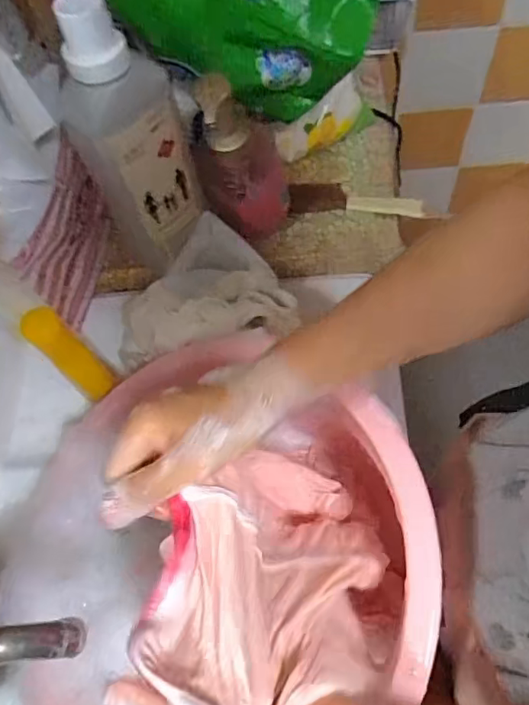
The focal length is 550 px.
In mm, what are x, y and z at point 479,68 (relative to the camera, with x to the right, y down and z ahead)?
(435, -553, 1153)

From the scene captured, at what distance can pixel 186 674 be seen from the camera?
0.263m

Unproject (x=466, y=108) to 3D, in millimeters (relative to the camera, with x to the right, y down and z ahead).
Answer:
(436, -504, 1218)

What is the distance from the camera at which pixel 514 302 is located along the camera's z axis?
1.205 ft

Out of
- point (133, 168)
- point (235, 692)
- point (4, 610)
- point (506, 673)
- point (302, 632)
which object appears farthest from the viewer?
point (133, 168)

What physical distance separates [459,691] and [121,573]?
1.087 ft

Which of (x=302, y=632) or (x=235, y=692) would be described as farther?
(x=302, y=632)

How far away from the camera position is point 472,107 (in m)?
1.210

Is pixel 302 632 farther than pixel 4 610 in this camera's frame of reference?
No

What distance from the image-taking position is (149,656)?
26.3 cm

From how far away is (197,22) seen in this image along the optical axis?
1.778 feet

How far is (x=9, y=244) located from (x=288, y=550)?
1.239 ft

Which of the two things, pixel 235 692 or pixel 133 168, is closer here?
pixel 235 692

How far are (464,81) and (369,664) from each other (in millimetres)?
1164

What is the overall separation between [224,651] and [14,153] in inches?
17.28

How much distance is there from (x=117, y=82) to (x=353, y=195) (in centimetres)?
31.9

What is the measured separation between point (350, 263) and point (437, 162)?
76.9cm

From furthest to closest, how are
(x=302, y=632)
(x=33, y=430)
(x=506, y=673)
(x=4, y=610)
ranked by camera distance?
(x=33, y=430) > (x=4, y=610) > (x=506, y=673) > (x=302, y=632)

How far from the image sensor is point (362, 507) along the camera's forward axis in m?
0.540

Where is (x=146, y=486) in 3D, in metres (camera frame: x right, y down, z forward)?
(-0.071, 0.084, 0.327)

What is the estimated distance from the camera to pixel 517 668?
352mm

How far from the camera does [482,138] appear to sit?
47.94 inches

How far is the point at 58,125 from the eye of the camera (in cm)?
51.2
